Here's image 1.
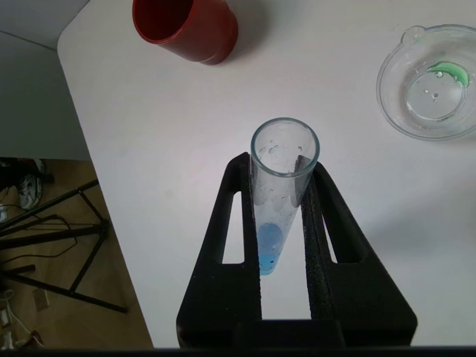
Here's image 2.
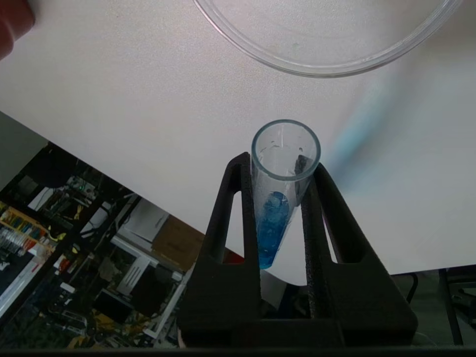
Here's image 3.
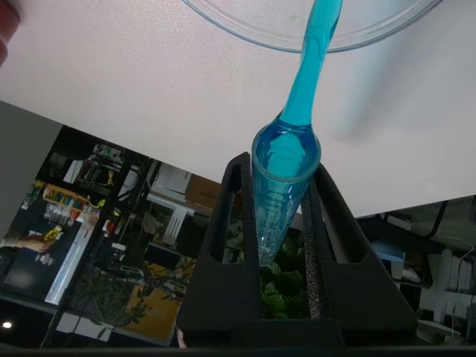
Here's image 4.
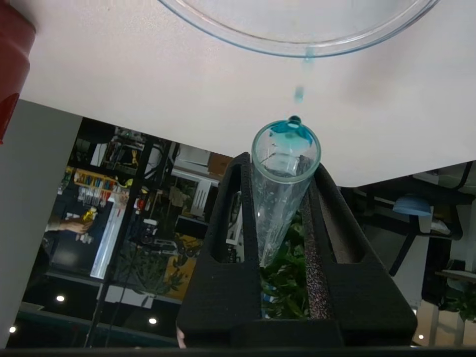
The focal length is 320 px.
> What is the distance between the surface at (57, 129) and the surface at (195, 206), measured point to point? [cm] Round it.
Approx. 228 cm.
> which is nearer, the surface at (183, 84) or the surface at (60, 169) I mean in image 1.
The surface at (183, 84).
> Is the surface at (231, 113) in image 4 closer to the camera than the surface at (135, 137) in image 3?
Yep.
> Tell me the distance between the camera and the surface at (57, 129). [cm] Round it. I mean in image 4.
Approx. 80 cm.
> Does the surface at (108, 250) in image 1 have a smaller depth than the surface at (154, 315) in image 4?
Yep.
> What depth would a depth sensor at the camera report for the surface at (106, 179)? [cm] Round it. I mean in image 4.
Approx. 217 cm.
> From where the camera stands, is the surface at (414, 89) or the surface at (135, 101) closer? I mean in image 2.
The surface at (414, 89).
